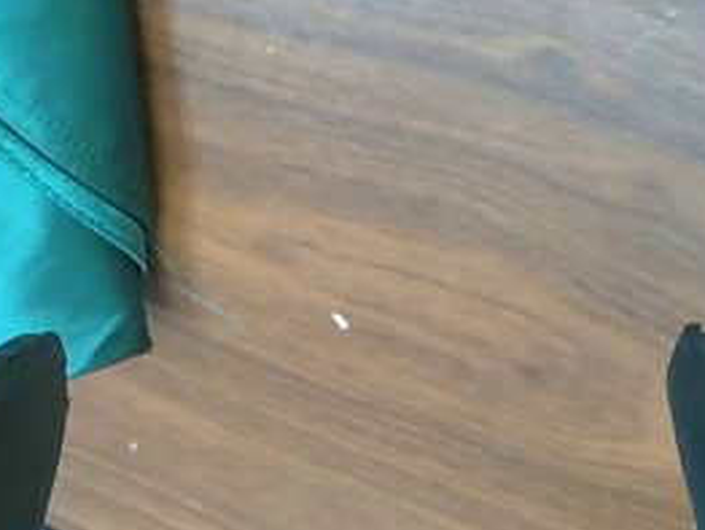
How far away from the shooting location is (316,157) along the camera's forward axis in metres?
0.26

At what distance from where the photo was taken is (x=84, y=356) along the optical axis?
11.57 inches

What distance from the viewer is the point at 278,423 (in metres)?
0.32

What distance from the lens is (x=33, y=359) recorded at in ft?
0.46

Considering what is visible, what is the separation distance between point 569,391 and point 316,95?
0.10 meters

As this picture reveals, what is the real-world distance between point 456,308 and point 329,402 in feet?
0.19

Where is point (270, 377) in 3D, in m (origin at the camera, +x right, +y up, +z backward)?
(-0.024, -0.033, -0.311)

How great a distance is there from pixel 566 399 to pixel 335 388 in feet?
0.22

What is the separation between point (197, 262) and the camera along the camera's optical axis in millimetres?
297

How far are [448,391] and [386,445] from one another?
0.03 m

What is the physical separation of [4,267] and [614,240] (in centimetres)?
15.6

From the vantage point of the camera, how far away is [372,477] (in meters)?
0.32

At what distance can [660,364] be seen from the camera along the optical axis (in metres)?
0.25

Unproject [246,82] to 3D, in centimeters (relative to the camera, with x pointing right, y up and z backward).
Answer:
(-2.6, 4.4, -25.6)

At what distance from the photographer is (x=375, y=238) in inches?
10.44

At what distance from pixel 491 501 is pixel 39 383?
0.19 metres

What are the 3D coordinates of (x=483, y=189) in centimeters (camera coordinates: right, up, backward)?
(3.0, 1.7, -24.4)

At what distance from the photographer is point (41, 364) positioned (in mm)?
141
